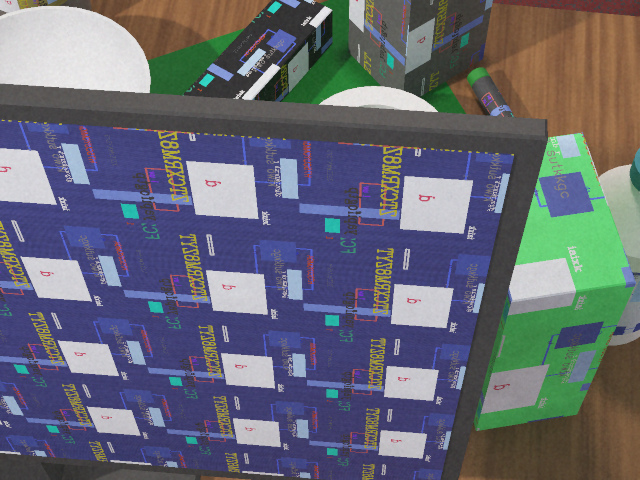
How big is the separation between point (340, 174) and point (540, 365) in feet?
1.071

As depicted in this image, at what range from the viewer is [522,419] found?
734mm

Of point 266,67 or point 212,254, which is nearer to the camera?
point 212,254

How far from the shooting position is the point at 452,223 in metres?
0.396

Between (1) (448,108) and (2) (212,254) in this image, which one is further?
(1) (448,108)

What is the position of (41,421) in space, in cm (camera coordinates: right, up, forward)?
(-13.8, -9.0, 58.4)

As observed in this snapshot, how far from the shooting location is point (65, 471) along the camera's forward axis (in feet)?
2.351

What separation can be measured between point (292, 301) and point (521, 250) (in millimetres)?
193

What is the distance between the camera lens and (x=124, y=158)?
380 millimetres

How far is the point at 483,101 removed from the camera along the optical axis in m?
0.861

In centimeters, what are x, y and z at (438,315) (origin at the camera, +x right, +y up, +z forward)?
(4.5, -2.9, 45.3)

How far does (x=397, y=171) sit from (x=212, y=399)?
207 mm

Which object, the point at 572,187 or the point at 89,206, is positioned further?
the point at 572,187

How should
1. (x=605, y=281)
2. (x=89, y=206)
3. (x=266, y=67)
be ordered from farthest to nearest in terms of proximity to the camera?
(x=266, y=67) → (x=605, y=281) → (x=89, y=206)

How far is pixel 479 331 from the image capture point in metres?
0.462

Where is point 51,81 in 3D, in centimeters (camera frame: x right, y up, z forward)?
(-20.0, 11.8, 87.9)

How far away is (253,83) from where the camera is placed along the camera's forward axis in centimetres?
83.5

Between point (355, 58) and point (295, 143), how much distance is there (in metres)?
0.541

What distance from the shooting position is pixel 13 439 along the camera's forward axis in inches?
23.96

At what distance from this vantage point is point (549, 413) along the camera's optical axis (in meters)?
0.733

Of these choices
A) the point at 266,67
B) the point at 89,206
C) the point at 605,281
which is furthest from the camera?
the point at 266,67

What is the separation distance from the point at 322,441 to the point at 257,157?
0.236 m
